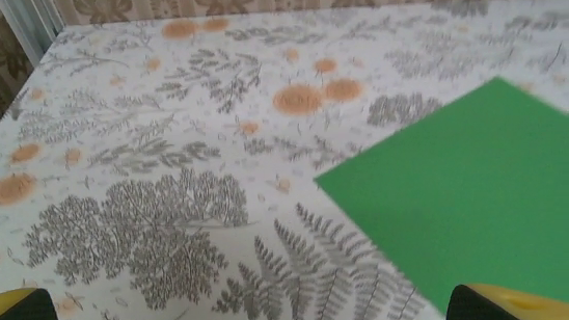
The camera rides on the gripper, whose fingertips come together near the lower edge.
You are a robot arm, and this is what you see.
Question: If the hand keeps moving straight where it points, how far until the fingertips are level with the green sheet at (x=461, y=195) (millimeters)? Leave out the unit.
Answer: 162

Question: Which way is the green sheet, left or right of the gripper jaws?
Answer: right

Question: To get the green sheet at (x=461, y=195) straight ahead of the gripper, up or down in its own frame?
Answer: down

